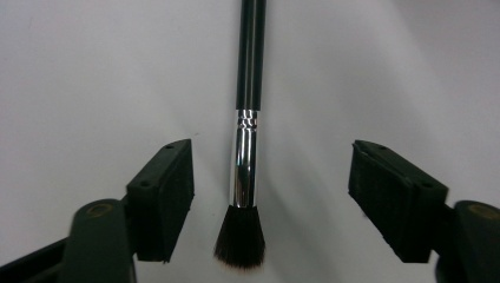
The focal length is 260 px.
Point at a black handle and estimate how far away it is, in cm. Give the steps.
Location: (254, 79)
Edges: (240, 54), (262, 55)
Apparent span = sqrt((262 - 240)^2 + (55 - 54)^2) = 22 px
True span: about 1.1 cm
Depth = focal length * true span / apparent span = 260 * 1.1 / 22 = 13.0 cm
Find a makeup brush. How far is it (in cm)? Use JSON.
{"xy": [239, 245], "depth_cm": 11.6}
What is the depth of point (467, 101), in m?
0.133
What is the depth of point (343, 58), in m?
0.130
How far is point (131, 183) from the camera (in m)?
0.065
